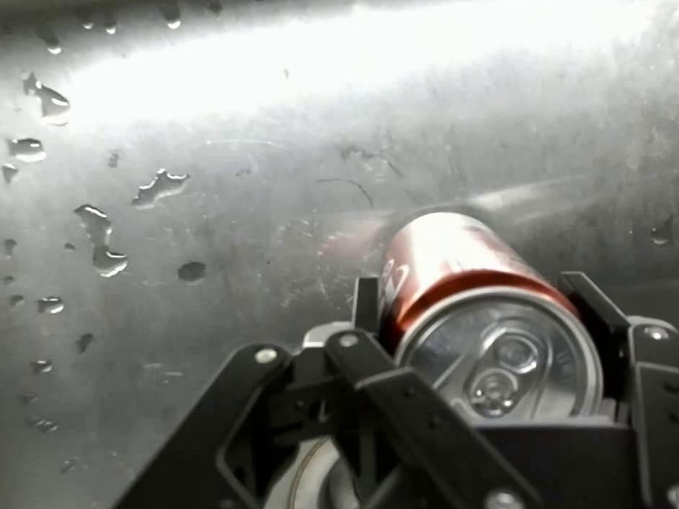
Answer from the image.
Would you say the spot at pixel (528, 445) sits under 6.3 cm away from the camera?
No.
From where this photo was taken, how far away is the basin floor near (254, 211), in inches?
8.8 in.
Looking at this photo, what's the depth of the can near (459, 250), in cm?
15.4 cm.
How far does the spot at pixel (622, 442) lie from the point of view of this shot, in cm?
9.0 cm.
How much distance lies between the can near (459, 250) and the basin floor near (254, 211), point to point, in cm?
10.1 cm.
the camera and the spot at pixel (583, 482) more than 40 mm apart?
Yes.
